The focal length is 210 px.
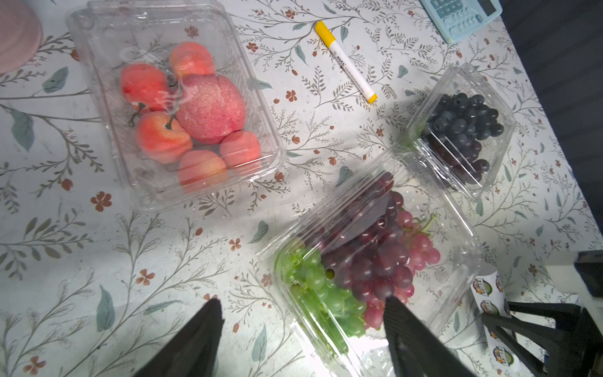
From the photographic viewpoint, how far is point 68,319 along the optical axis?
0.18m

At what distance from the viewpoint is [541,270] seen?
364 millimetres

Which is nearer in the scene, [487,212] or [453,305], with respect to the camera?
[453,305]

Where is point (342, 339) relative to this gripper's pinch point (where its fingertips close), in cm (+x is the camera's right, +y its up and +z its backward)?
(3.7, -7.7, -9.5)

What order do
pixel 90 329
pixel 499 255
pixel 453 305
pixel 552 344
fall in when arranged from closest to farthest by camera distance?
pixel 90 329
pixel 552 344
pixel 453 305
pixel 499 255

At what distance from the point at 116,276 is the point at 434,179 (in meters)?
0.38

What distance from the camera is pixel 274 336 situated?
0.22 m

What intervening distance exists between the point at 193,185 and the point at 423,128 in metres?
0.28

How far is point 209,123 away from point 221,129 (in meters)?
0.01

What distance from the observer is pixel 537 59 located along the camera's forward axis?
52.7cm

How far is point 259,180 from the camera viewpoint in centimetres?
25.1

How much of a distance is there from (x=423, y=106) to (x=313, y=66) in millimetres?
164

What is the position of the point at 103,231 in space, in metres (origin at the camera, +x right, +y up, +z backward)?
(-0.184, -0.038, -0.196)

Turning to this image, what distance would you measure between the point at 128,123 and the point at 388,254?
26.2 cm

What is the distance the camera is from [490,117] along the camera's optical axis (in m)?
0.31

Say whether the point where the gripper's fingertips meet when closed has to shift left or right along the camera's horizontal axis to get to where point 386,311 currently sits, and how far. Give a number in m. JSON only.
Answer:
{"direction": "right", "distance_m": 0.037}

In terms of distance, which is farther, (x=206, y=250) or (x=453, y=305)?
(x=453, y=305)

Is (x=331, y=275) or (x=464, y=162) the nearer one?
(x=331, y=275)

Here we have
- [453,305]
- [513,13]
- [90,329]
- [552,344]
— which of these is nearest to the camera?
[90,329]

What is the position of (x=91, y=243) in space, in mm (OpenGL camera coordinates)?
(-191, -47, -192)

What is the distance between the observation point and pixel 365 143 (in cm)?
31.0

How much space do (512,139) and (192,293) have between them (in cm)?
60.4

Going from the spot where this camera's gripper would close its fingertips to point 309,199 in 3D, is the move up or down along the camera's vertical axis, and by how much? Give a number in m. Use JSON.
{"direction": "up", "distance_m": 0.037}

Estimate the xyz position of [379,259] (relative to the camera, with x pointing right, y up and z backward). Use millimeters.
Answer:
(76, -65, -204)

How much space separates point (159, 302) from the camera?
197mm

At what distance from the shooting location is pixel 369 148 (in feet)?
1.02

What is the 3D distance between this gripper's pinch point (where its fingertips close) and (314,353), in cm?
17.3
